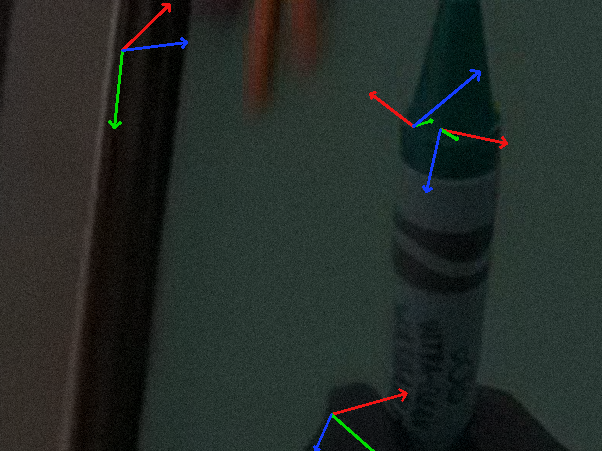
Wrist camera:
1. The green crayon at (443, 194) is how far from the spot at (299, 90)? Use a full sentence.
Taking depth into account, the spot at (299, 90) and the green crayon at (443, 194) are 265 mm apart.
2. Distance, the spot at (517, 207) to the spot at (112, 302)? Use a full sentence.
The spot at (517, 207) and the spot at (112, 302) sit about 152 mm from each other.
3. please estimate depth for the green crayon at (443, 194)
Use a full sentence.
The green crayon at (443, 194) lies at roughly 81 mm from the camera.
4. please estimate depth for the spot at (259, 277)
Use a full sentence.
From the lens, the spot at (259, 277) is about 335 mm away.
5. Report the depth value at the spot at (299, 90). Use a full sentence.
From the lens, the spot at (299, 90) is about 342 mm away.
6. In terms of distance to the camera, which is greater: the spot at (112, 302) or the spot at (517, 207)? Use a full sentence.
Of the spot at (112, 302) and the spot at (517, 207), the one farther from the camera is the spot at (112, 302).
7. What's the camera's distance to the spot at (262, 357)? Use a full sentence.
The distance between the lens and the spot at (262, 357) is 326 mm.
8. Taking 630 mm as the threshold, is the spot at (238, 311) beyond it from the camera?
no
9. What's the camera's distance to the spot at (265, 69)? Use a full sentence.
Relative to the camera, the spot at (265, 69) sits at a depth of 350 mm.
